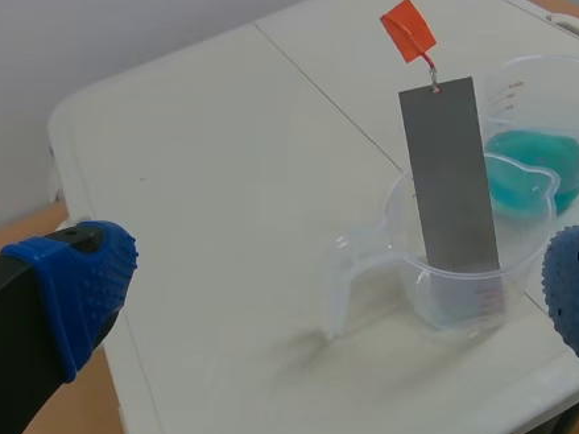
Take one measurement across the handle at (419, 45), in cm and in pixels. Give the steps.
Real size ≈ 2.0 cm
Edge pixels: (402, 57), (433, 37)
Size in pixels = sqrt((433 - 402)^2 + (57 - 37)^2) = 37 px
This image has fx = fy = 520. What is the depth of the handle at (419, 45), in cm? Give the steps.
Distance = focal length * real size / size in pixels = 520 * 2.0 / 37 = 28.1 cm
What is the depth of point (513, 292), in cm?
33.7
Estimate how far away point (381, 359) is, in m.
0.332
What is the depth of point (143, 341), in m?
0.363
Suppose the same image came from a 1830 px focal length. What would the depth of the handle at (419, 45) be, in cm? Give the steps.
Distance = focal length * real size / size in pixels = 1830 * 2.0 / 37 = 98.9 cm
